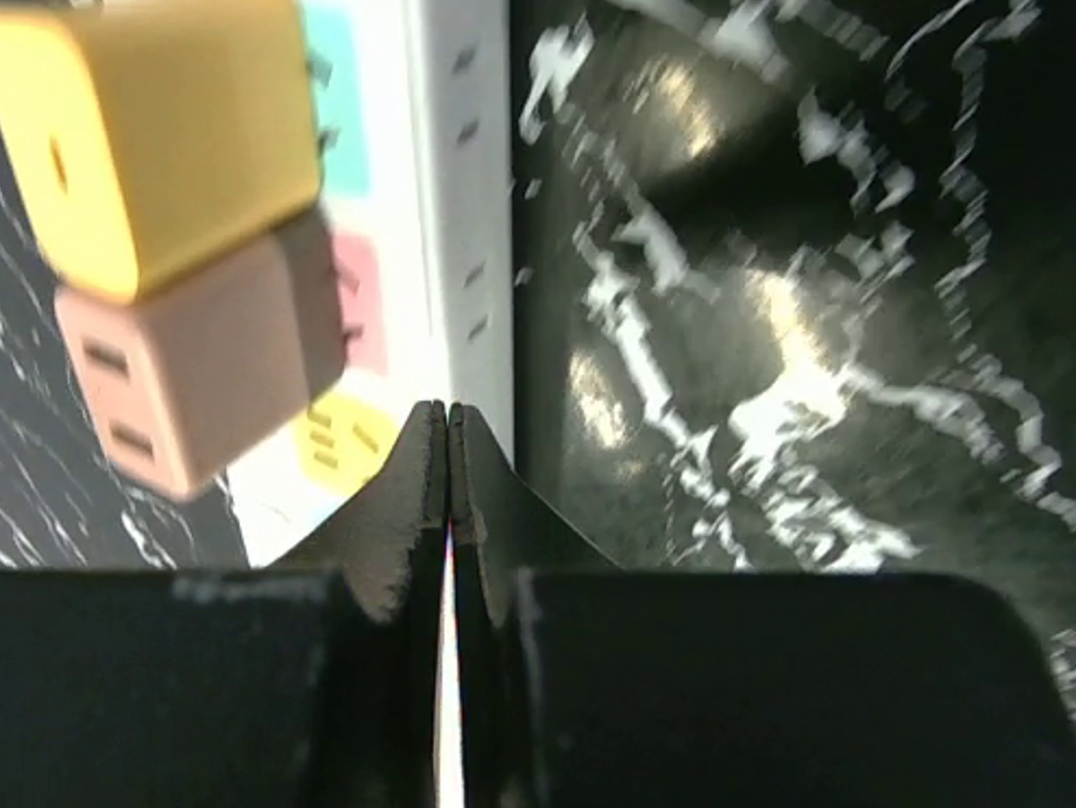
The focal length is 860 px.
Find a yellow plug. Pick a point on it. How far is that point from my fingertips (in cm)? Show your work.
Where the fingertips would meet: pixel (447, 425), depth ≈ 14.9 cm
Yellow plug: pixel (155, 109), depth ≈ 12.4 cm
Forward = object depth − fingertip depth = 12.4 − 14.9 = -2.5 cm
Right of the fingertips ≈ -4.2 cm
Down from the fingertips ≈ -4.9 cm
Distance = √(forward² + right² + down²) = √((-2.5)² + (-4.2)² + (-4.9)²) = 6.9 cm
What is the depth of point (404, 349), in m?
0.168
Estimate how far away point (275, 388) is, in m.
0.160
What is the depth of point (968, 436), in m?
0.143
